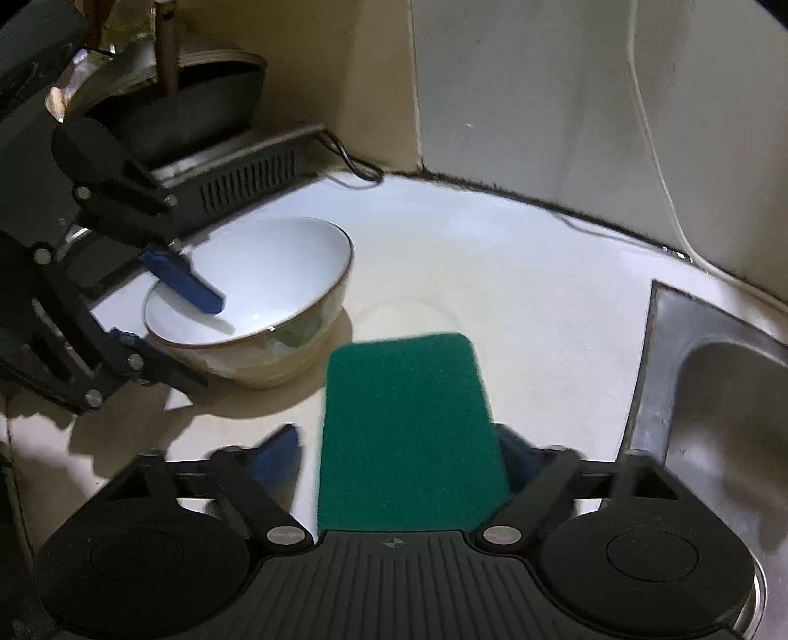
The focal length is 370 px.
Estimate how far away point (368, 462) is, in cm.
11.3
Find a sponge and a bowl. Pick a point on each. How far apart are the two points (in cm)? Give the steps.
Sponge: pixel (411, 452), depth ≈ 11.5 cm
Bowl: pixel (280, 272), depth ≈ 23.0 cm
Gap in the image plane ≈ 11.4 cm
Depth gap = 23.0 - 11.5 = 11.5 cm
Total distance = √(gap in the image plane² + depth gap²) = √(11.4² + 11.5²) = 16.2 cm
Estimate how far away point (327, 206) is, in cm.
38.6
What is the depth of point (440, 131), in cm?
37.1
